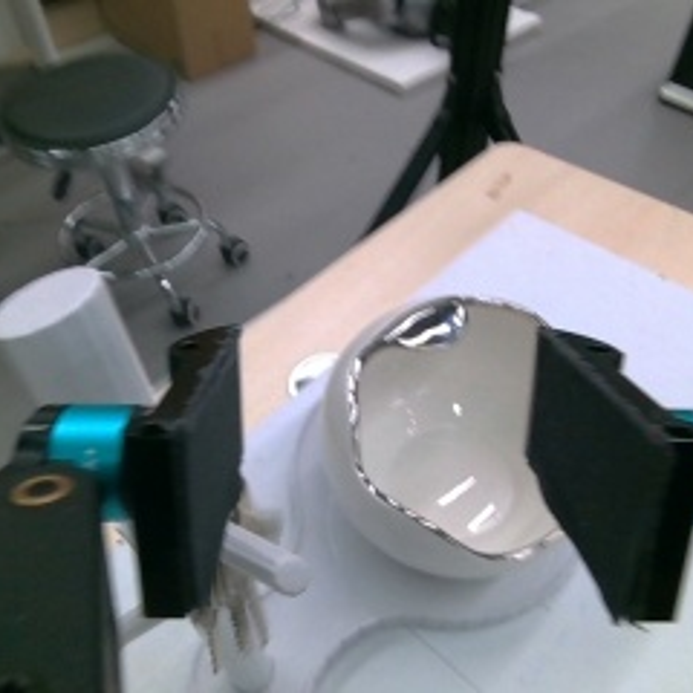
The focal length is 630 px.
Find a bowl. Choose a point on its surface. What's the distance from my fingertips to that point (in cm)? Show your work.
Where the fingertips would meet: at (380, 387), depth ≈ 11.4 cm
Bowl: at (431, 388), depth ≈ 31.9 cm
Forward = object depth - fingertip depth = 31.9 - 11.4 = 20.5 cm
Right of the fingertips ≈ 4.4 cm
Down from the fingertips ≈ 1.4 cm
Straight-line distance = sqrt(forward^2 + right^2 + down^2) = sqrt(20.5^2 + 4.4^2 + 1.4^2) = 21.0 cm
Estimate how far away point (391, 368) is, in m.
0.294
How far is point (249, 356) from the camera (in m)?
0.459
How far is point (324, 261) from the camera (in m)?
1.493
